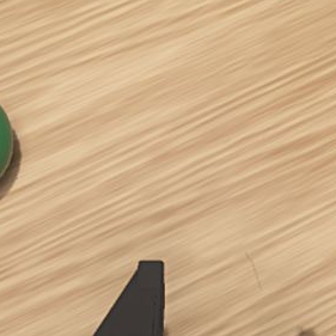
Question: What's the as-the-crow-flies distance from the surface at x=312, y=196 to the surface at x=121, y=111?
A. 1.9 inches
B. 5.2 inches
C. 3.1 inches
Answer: C

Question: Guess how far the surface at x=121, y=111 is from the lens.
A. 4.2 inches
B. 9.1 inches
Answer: B

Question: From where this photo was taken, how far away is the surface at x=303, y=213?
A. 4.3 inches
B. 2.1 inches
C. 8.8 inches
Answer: C

